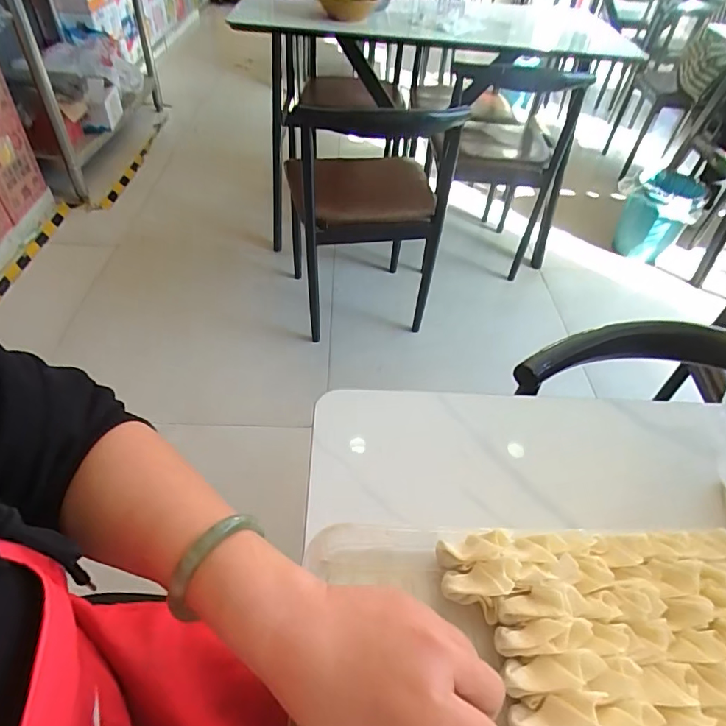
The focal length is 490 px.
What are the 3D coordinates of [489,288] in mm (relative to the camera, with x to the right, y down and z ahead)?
(430, -254, 1653)

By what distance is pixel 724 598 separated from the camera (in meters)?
0.30

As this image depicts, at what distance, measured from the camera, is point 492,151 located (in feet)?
5.27

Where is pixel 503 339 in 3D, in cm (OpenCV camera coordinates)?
(45.9, -7.6, 159.0)

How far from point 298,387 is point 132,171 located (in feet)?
4.09

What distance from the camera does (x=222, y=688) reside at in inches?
16.52

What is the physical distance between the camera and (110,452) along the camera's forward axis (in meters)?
0.29

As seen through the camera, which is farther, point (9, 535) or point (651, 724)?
point (651, 724)

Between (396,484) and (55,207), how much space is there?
1.97m

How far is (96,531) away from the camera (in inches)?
11.23

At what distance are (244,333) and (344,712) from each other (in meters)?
1.42

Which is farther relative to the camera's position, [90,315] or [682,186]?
[682,186]

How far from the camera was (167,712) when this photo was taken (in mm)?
395

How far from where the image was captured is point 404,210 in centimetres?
119.9

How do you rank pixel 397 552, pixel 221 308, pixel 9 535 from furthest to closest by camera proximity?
1. pixel 221 308
2. pixel 397 552
3. pixel 9 535

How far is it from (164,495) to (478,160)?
154.0cm

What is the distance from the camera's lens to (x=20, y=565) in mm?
209

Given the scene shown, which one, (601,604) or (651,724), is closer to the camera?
(651,724)

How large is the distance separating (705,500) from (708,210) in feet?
6.03

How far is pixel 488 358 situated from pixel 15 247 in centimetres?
162.7

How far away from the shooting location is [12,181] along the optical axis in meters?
1.58

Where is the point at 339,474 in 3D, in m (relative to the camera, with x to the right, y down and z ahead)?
(-0.019, 0.087, 0.381)

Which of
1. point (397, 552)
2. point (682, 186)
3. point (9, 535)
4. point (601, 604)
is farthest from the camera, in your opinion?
point (682, 186)
